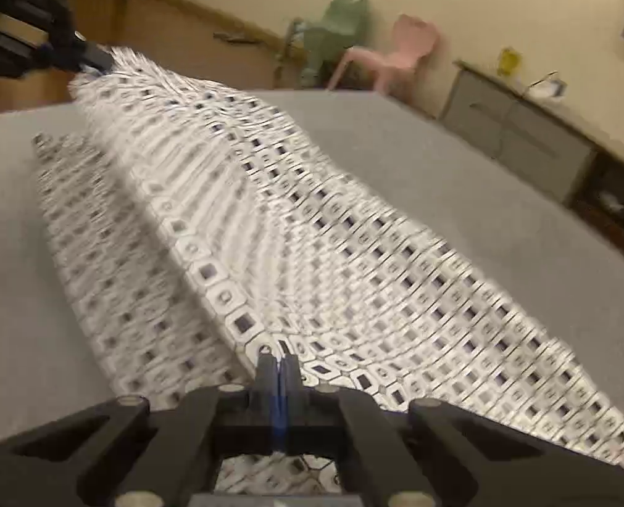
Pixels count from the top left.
### Depth of point 515,137 from the viewer?
Options: 3.7 ft | 5.3 ft | 2.6 ft
5.3 ft

### quick q: point 247,40 under 20 ft from the cam?
Options: Yes | No
Yes

### Depth of point 545,107 from the viewer?
Options: 6.8 ft | 4.9 ft
4.9 ft

### what depth is point 161,43 at
Options: 16.7 ft | 7.8 ft
7.8 ft

### Point 545,107 from point 515,137, distance?
Options: 0.9 ft | 1.3 ft | 0.4 ft | 0.6 ft
0.6 ft

### Can you measure point 161,43 to point 486,102?
Options: 5.9 ft | 2.8 ft | 1.3 ft
5.9 ft

### Which is closer to the camera if you compare point 486,102 and point 533,246?
Options: point 533,246 | point 486,102
point 533,246

### What's the depth to point 22,258?
Options: 0.8 ft | 2.7 ft | 0.4 ft | 1.4 ft
0.8 ft

